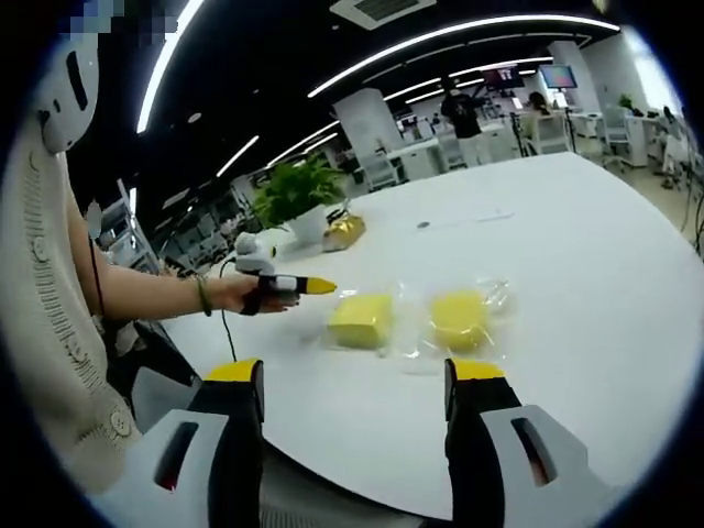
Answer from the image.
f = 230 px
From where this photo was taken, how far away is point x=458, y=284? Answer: About 0.36 m.
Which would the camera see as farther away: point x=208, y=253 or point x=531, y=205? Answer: Point x=208, y=253.
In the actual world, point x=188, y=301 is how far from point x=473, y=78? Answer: About 6.42 m.
